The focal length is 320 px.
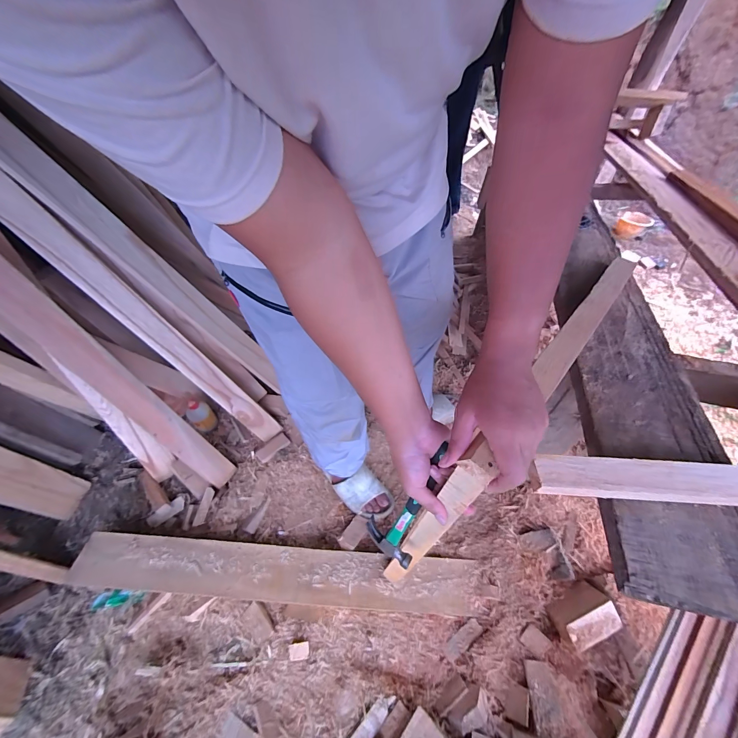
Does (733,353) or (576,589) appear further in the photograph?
(733,353)

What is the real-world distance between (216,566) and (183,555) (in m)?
0.09

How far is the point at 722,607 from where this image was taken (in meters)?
0.31

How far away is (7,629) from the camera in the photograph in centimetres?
74.6

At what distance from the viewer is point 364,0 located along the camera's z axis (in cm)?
17.8

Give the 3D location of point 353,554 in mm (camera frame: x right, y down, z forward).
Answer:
(-40, 479, 816)

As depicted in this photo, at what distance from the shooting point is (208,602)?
0.80 m

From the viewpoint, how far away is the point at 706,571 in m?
0.32

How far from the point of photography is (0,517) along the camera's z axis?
0.87m

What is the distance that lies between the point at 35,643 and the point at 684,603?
49.49 inches

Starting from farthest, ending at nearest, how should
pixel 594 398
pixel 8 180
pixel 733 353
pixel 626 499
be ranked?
pixel 733 353 → pixel 8 180 → pixel 594 398 → pixel 626 499

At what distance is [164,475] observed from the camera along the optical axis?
98.7cm

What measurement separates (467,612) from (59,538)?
1107 millimetres

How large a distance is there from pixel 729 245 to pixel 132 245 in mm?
1413

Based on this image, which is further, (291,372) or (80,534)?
(80,534)

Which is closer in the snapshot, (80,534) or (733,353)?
(80,534)

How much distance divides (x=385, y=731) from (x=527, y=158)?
0.99 meters

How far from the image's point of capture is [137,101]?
6.30 inches

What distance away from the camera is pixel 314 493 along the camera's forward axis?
976mm

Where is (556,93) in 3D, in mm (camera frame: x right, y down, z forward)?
(153, -225, 258)

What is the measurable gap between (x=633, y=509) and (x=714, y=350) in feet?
8.30

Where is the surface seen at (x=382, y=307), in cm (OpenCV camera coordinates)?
(1.5, -6.7, 34.1)

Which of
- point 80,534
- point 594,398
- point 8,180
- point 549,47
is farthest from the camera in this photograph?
point 80,534
